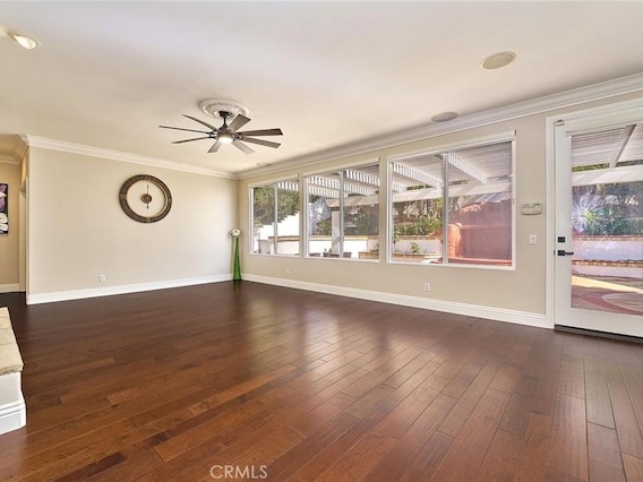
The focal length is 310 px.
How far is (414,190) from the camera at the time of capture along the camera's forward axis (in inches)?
196

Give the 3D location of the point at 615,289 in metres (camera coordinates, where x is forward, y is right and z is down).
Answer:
(3.45, 3.21, 0.53)

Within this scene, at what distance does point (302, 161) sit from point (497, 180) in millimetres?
3635

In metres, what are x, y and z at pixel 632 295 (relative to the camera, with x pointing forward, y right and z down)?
(3.37, 3.31, 0.59)

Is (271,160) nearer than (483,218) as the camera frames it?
No

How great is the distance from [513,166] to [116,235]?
267 inches

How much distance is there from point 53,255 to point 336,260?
4951 millimetres

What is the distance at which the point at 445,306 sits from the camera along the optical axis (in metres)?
4.54

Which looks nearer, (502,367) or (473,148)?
(502,367)

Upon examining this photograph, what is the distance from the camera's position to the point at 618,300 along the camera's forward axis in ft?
11.3

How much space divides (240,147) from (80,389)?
3.12 m

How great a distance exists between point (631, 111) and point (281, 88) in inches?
147

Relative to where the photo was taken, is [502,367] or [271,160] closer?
[502,367]

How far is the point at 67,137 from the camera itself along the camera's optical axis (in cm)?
486

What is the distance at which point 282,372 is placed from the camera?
252cm

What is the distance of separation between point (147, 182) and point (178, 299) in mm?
2647

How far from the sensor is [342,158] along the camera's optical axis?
5.85m

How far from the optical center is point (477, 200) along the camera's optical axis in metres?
4.35

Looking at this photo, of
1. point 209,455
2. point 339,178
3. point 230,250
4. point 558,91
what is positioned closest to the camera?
point 209,455

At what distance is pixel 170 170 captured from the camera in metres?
6.61

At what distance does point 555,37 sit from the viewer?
2.59 metres

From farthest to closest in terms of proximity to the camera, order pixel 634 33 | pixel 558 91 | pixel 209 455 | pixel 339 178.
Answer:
1. pixel 339 178
2. pixel 558 91
3. pixel 634 33
4. pixel 209 455

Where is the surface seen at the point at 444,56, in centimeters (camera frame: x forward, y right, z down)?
(282, 111, -169)
